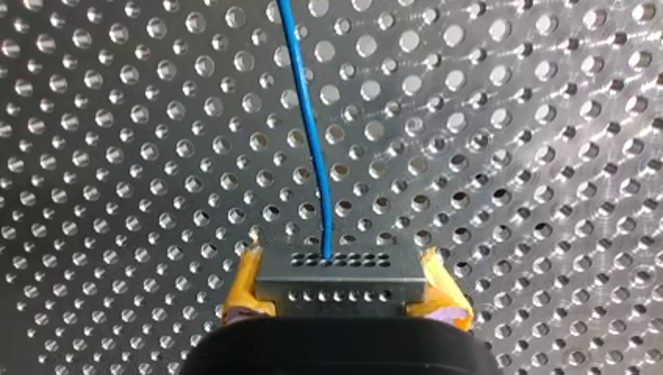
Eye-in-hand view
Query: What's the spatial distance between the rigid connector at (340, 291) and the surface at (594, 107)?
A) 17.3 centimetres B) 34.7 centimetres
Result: A) 17.3 centimetres
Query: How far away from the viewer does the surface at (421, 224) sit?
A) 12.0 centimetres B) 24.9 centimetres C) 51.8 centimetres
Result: B) 24.9 centimetres
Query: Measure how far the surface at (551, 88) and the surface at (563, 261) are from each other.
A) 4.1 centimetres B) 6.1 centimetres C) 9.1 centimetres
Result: C) 9.1 centimetres
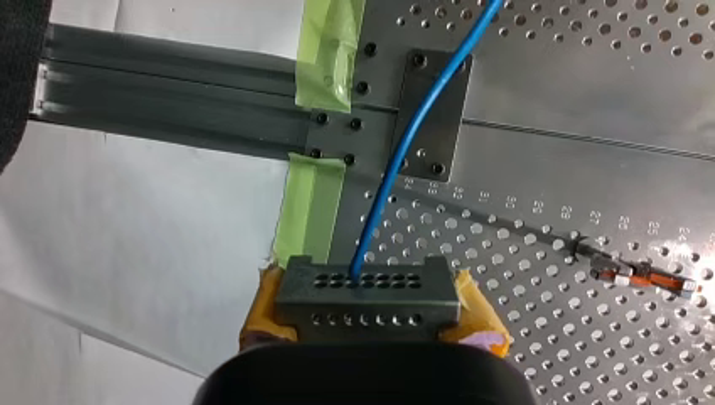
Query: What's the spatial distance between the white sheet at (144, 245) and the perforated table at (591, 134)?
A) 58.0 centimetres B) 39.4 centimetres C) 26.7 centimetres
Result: B) 39.4 centimetres
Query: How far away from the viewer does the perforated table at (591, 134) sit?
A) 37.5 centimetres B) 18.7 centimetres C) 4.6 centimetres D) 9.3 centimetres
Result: A) 37.5 centimetres
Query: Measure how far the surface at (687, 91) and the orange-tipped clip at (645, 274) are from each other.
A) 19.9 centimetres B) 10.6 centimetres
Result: A) 19.9 centimetres
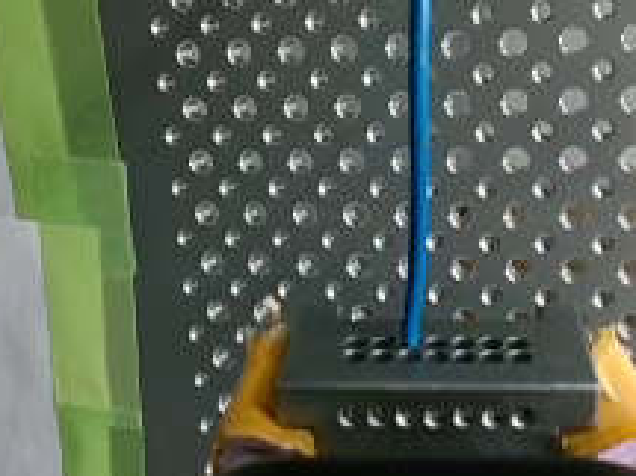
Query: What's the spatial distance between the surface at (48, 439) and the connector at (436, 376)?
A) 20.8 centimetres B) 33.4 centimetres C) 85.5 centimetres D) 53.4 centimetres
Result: B) 33.4 centimetres
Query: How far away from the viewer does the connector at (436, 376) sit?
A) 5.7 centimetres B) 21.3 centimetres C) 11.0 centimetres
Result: C) 11.0 centimetres
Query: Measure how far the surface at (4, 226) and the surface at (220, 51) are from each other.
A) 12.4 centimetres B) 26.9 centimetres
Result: A) 12.4 centimetres
